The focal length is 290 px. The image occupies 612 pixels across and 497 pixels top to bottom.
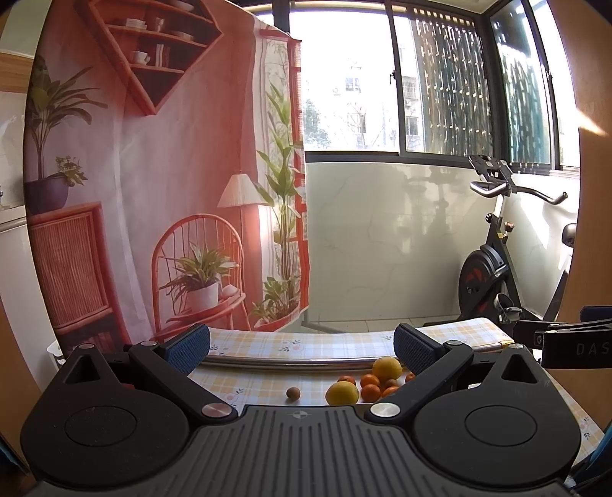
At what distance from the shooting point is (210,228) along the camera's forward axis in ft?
3.098

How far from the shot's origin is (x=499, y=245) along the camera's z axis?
116.0 centimetres

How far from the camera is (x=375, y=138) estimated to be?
1.602 m

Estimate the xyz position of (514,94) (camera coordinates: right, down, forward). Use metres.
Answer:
(1.400, -1.076, 1.245)

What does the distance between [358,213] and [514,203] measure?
3.147 feet

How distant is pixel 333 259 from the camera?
5.489 feet

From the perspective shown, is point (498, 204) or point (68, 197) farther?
point (498, 204)

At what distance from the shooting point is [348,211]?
63.11 inches

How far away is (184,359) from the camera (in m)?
0.104

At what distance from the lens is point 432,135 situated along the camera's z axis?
5.375 ft

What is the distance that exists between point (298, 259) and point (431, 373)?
1.375m

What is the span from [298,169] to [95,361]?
137.7 centimetres

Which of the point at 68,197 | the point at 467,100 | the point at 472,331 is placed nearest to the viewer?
the point at 68,197

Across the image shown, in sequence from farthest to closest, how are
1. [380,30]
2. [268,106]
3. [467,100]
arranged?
[467,100], [380,30], [268,106]

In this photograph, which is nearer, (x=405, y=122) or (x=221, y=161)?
(x=221, y=161)

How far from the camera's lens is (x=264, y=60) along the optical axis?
1.029 metres

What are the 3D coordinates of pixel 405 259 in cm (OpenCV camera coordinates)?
(63.5, 0.7, 166.6)

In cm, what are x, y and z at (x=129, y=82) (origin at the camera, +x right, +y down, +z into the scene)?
(-48.1, -49.5, 57.9)

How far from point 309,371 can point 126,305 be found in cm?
53.4

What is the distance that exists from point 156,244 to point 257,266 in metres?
0.493

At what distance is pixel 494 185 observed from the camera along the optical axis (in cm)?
106.2

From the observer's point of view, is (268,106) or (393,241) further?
(393,241)

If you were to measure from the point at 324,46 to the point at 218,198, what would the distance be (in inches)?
51.43
